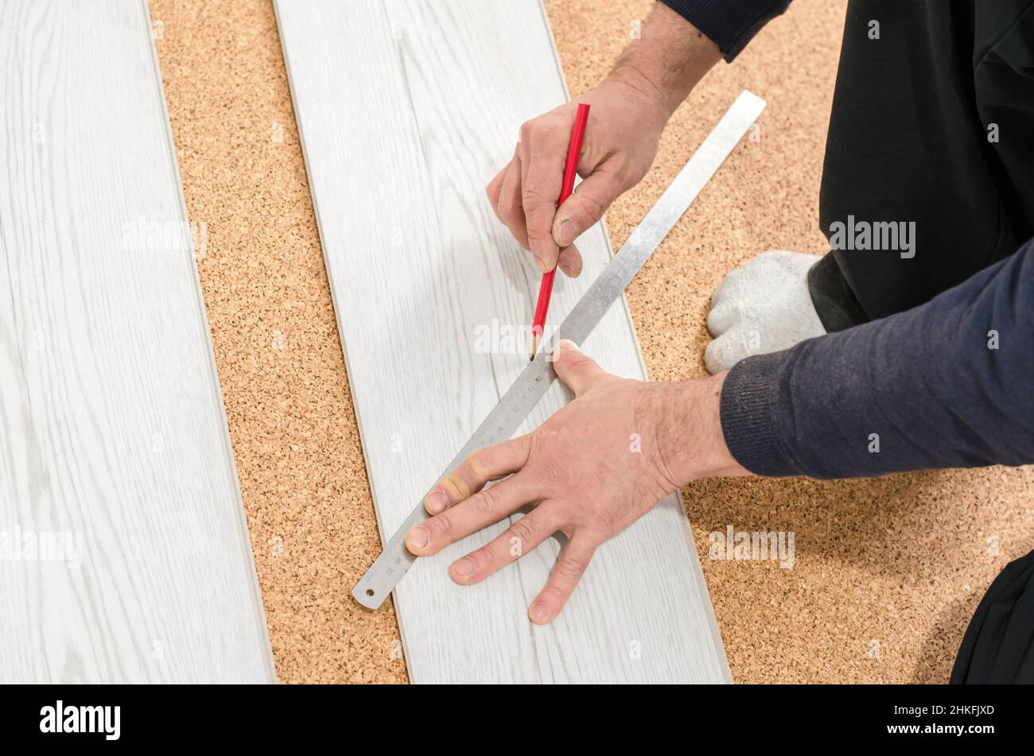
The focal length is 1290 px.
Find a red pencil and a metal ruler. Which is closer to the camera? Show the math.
Red pencil: pixel (565, 195), depth ≈ 74.0 cm
Metal ruler: pixel (575, 325), depth ≈ 81.5 cm
Depths: 74.0 < 81.5
Closer: red pencil
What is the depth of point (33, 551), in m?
0.729
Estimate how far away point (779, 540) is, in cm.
84.5
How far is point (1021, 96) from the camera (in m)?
0.672
